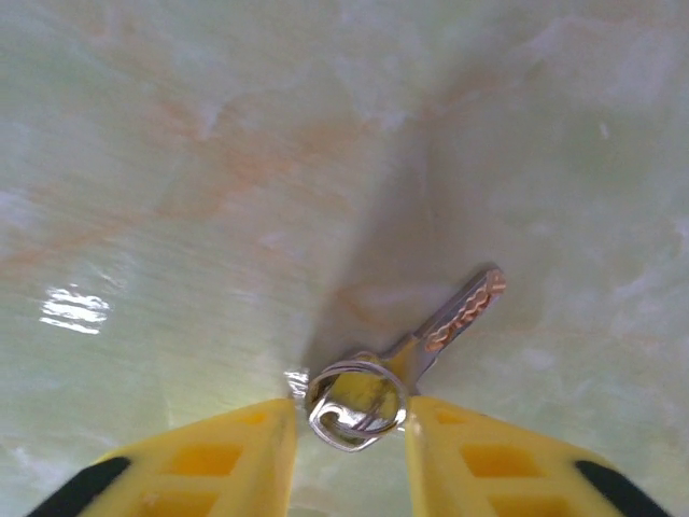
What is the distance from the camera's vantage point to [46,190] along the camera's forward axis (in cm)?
6.8

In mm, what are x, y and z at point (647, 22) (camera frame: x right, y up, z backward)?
(58, 45, -81)

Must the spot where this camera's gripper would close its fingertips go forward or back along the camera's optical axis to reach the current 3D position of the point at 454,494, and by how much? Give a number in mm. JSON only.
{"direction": "back", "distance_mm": 39}

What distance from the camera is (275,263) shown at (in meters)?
0.080

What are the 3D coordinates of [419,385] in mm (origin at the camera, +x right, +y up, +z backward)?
(17, -29, -97)

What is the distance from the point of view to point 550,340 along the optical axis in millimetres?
102

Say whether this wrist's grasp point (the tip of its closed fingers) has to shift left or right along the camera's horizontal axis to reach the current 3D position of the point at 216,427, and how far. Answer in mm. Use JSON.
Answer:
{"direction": "left", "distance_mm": 24}

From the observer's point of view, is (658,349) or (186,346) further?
(658,349)

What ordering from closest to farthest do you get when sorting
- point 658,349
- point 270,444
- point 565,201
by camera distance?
point 270,444, point 565,201, point 658,349

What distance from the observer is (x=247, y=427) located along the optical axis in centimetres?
7.5

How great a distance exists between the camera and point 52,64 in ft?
0.205

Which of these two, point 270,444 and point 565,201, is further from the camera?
point 565,201

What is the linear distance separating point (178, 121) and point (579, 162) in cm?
7.8

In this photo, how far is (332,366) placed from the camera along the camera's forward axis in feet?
0.292

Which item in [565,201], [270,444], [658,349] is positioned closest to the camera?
[270,444]

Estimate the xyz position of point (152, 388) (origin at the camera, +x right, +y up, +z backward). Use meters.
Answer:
(-0.038, -0.026, -0.083)

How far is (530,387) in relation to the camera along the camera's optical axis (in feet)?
0.345

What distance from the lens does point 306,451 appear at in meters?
0.096

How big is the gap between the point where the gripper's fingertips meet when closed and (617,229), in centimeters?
7.1

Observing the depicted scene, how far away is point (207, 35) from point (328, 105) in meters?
0.022

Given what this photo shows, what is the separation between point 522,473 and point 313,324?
1.77 inches

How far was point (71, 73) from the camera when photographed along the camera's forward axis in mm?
63

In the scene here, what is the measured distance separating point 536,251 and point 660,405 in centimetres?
7.0

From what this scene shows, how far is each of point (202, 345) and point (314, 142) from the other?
0.044 m

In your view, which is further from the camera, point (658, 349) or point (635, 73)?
point (658, 349)

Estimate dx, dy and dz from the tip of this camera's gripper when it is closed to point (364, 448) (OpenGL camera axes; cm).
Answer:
(0.3, -1.4, -0.2)

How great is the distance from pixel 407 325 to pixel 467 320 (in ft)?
0.047
